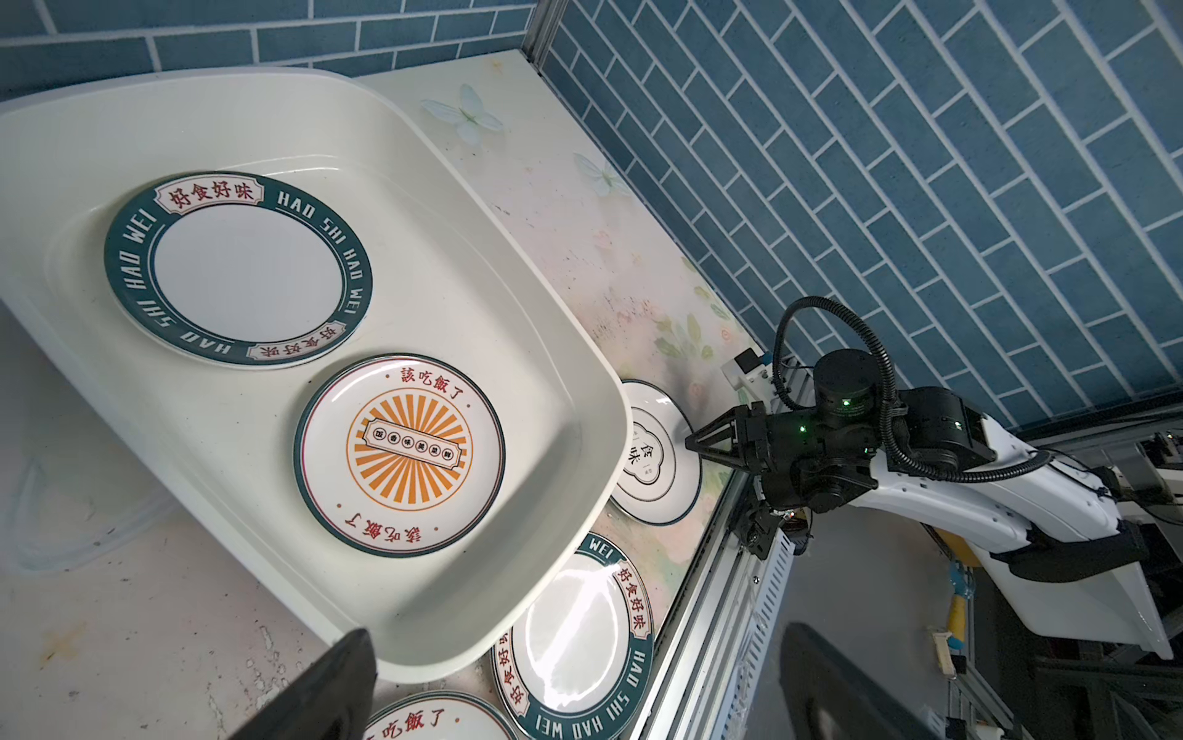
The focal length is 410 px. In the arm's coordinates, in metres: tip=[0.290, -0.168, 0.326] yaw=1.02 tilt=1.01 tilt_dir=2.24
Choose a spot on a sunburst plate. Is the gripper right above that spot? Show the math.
Sunburst plate: at (398, 454)
Going straight down, the gripper lands at: (388, 630)
Gap right in the image ≈ -0.017 m (measured parallel to the ground, though from here the point appears right of the landing spot)
Gap up in the image ≈ 0.134 m
Image right, in the arm's axes = (cos(yaw), sin(yaw)) = (cos(1.02), sin(1.02)) = (0.523, 0.852)
Image up, in the arm's axes = (-sin(yaw), cos(yaw)) = (-0.852, 0.523)
Move = gap right × image right + gap up × image up = -0.017 × (0.523, 0.852) + 0.134 × (-0.852, 0.523) = (-0.123, 0.056) m
New position = tip + move = (0.290, -0.168) + (-0.123, 0.056) = (0.167, -0.112) m
Length of the move = √((-0.123)² + 0.056²) = 0.135 m
Lined up (within 0.02 m)? 0.135 ≥ 0.02, so no
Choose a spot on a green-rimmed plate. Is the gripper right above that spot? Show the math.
Green-rimmed plate: at (247, 269)
Going straight down, the gripper lands at: (388, 630)
Gap right in the image ≈ -0.165 m
Gap up in the image ≈ 0.266 m
Image right, in the arm's axes = (cos(yaw), sin(yaw)) = (cos(1.02), sin(1.02)) = (0.523, 0.852)
Image up, in the arm's axes = (-sin(yaw), cos(yaw)) = (-0.852, 0.523)
Move = gap right × image right + gap up × image up = -0.165 × (0.523, 0.852) + 0.266 × (-0.852, 0.523) = (-0.313, -0.001) m
New position = tip + move = (0.290, -0.168) + (-0.313, -0.001) = (-0.023, -0.169) m
Length of the move = √((-0.313)² + (-0.001)²) = 0.313 m
Lined up (within 0.02 m)? 0.313 ≥ 0.02, so no
